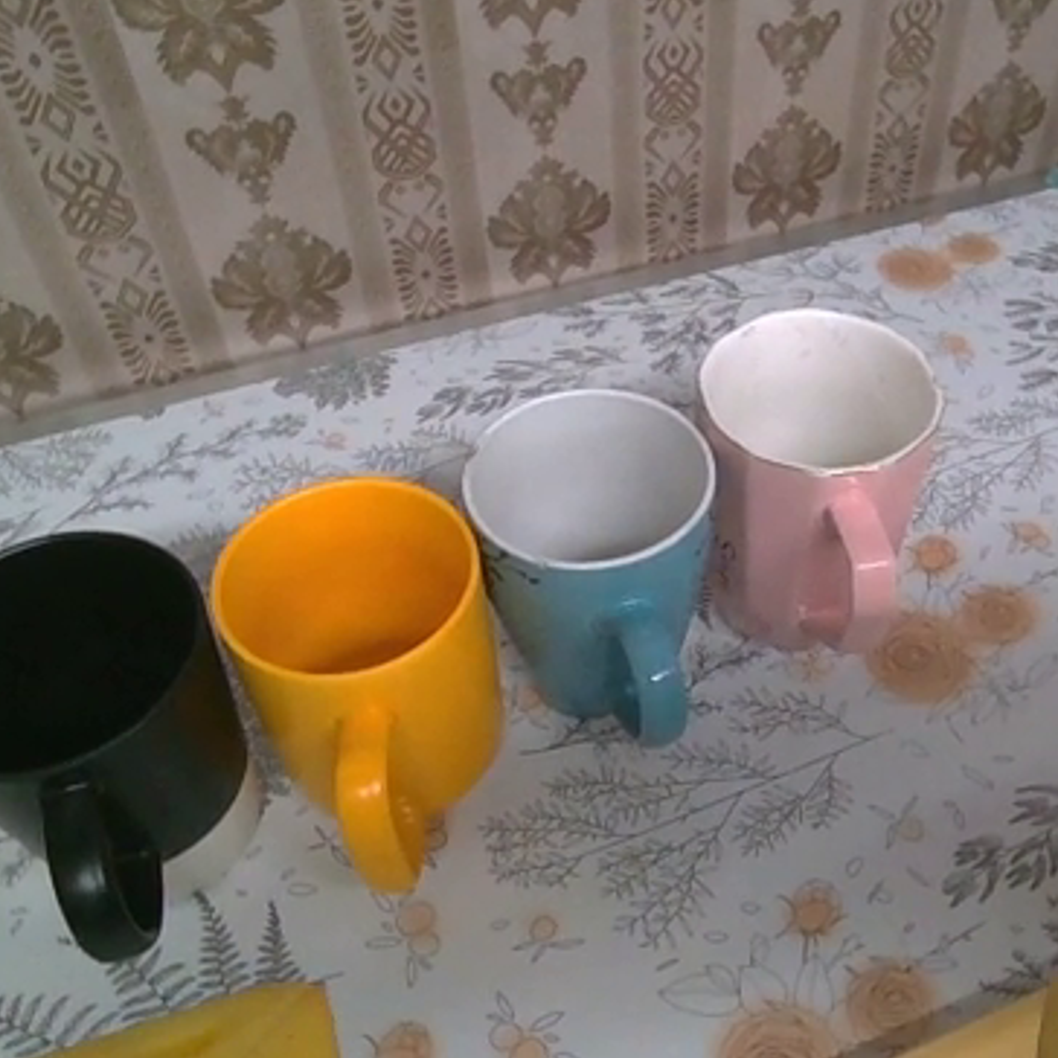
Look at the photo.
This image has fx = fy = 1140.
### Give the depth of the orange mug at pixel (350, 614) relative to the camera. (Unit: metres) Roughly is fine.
0.39 m.

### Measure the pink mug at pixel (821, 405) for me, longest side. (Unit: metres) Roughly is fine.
0.12 m.

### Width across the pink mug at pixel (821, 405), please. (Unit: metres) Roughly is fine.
0.07 m.

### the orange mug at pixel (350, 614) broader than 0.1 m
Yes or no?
No.

